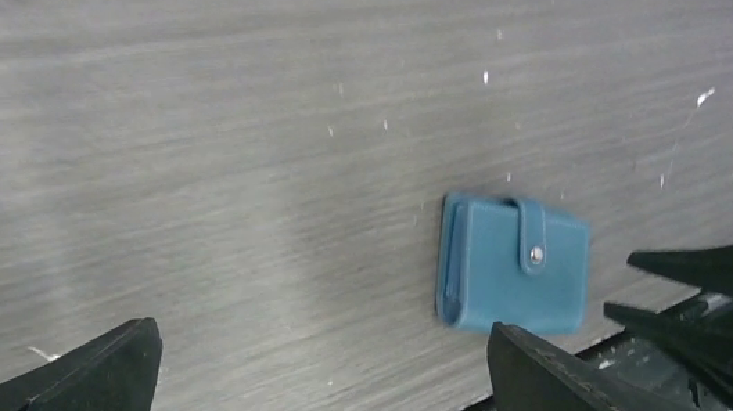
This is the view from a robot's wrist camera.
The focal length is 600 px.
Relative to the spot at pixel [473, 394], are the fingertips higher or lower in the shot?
Higher.
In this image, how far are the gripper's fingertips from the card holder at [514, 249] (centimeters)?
22.9 centimeters.
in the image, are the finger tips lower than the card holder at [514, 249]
Yes.
